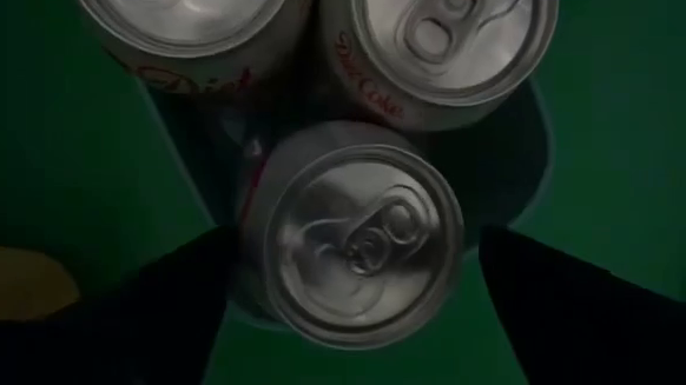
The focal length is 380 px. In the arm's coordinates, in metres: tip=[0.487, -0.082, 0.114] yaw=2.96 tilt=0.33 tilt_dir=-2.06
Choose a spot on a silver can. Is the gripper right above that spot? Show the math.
Silver can: at (351, 221)
Where the gripper would land: (345, 240)
Gap right in the image: about -0.001 m
Gap up in the image: about 0.007 m
Image right, in the arm's axes = (cos(yaw), sin(yaw)) = (cos(2.96), sin(2.96)) = (-0.984, 0.181)
Image up, in the arm's axes = (-sin(yaw), cos(yaw)) = (-0.181, -0.984)
Move = gap right * image right + gap up * image up = -0.001 * (-0.984, 0.181) + 0.007 * (-0.181, -0.984) = (0.000, -0.007) m
Target = tip + move = (0.487, -0.082) + (0.000, -0.007) = (0.487, -0.089) m
Length of the move = sqrt(0.000^2 + (-0.007)^2) = 0.007 m
Lined up (within 0.02 m)? 0.007 < 0.02, so yes
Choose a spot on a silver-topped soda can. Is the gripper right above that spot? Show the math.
Silver-topped soda can: at (439, 26)
Where the gripper would land: (345, 240)
Gap right in the image: about 0.019 m
Gap up in the image: about 0.054 m
Image right, in the arm's axes = (cos(yaw), sin(yaw)) = (cos(2.96), sin(2.96)) = (-0.984, 0.181)
Image up, in the arm's axes = (-sin(yaw), cos(yaw)) = (-0.181, -0.984)
Move = gap right * image right + gap up * image up = 0.019 * (-0.984, 0.181) + 0.054 * (-0.181, -0.984) = (-0.028, -0.050) m
Target = tip + move = (0.487, -0.082) + (-0.028, -0.050) = (0.459, -0.132) m
Length of the move = sqrt((-0.028)^2 + (-0.050)^2) = 0.057 m
Lined up (within 0.02 m)? 0.057 >= 0.02, so no
